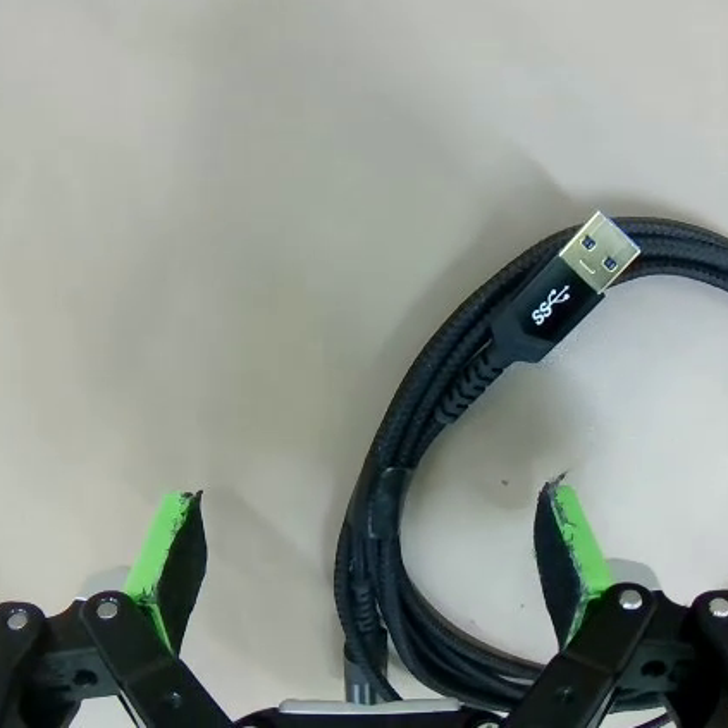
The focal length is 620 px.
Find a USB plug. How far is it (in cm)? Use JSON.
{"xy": [570, 284], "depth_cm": 11.9}
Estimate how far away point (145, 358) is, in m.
0.15
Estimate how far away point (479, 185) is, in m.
0.14
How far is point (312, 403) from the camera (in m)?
0.15
